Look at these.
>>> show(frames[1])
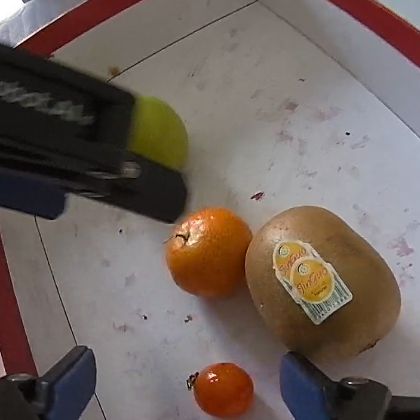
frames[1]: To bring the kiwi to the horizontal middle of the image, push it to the left.
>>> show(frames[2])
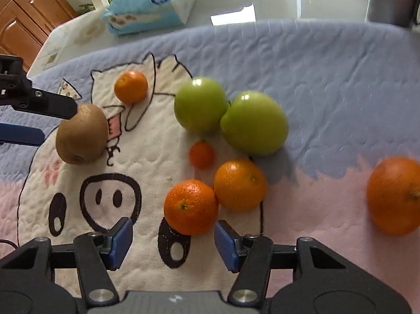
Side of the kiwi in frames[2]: left.
